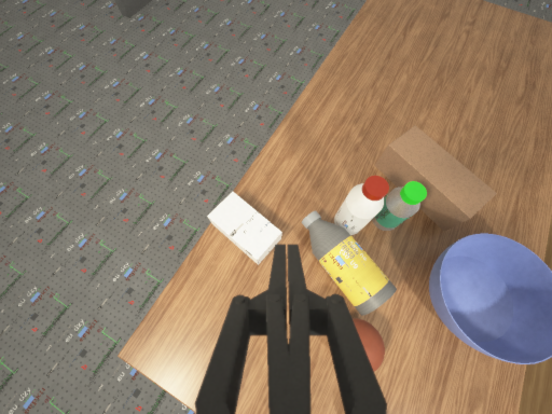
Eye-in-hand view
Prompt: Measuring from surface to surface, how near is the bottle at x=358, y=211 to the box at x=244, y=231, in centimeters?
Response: 9.5 cm

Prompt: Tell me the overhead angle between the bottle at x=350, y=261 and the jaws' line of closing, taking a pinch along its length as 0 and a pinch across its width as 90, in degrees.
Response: 54°

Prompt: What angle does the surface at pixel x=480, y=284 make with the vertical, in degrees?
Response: 90°

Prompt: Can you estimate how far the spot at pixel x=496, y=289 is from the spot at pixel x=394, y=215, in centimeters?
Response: 20.2 cm

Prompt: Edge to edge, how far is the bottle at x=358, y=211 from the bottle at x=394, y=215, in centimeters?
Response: 1.6 cm

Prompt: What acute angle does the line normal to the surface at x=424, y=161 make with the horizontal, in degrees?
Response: 90°

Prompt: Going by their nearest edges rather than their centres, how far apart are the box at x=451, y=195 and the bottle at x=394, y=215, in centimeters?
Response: 3.9 cm

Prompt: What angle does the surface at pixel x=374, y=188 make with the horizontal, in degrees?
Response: 1°

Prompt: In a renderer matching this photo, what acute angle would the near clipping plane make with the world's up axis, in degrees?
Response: 67°

